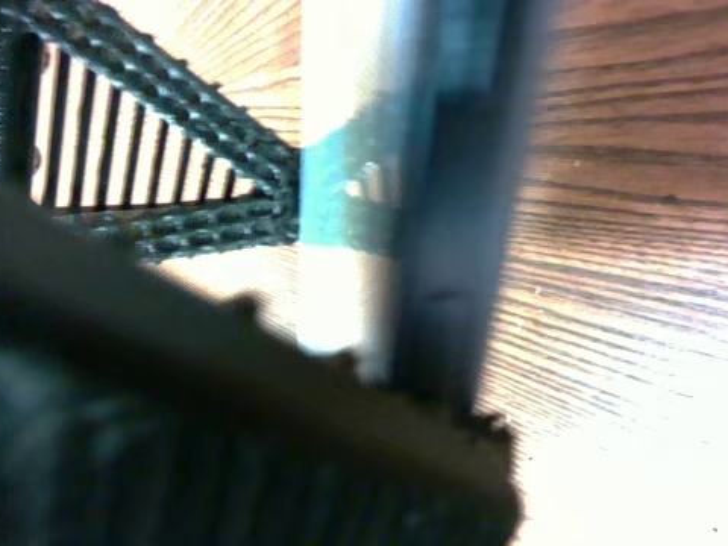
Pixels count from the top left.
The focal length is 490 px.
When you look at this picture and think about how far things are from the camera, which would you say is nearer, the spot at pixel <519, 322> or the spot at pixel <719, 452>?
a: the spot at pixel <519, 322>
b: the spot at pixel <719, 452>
b
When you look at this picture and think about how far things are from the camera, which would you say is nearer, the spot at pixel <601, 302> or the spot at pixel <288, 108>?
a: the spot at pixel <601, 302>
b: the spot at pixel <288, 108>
a
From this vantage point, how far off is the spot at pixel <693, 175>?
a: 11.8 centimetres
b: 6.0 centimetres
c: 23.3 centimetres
a
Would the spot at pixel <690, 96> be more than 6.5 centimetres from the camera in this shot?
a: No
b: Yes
b
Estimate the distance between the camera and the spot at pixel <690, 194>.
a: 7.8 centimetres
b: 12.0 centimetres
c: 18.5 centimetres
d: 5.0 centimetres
b
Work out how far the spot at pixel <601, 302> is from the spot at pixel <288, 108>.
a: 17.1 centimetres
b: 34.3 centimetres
a
